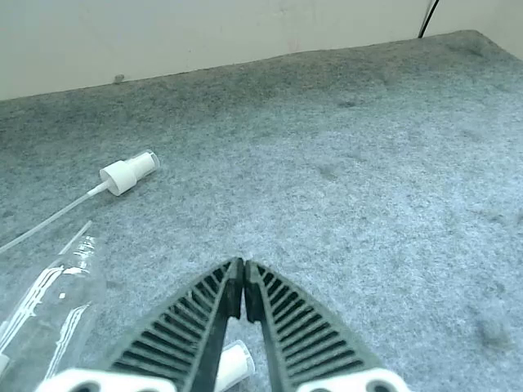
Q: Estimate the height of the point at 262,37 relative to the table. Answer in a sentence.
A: It's 0.026 m up.
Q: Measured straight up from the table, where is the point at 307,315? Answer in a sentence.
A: Its height is 0.106 m.
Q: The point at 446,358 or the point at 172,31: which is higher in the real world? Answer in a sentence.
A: The point at 172,31 is higher.
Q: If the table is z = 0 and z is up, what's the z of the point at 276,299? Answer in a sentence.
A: Its height is 0.100 m.
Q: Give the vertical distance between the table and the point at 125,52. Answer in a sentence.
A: It's 0.029 m up.
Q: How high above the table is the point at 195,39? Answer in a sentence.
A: It's 0.033 m up.
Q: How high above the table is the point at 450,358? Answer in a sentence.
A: Its height is 0.000 m.
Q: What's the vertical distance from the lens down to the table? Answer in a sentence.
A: It's 0.198 m up.
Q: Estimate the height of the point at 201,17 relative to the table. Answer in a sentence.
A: Its height is 0.056 m.
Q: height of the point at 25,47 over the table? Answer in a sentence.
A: Its height is 0.047 m.
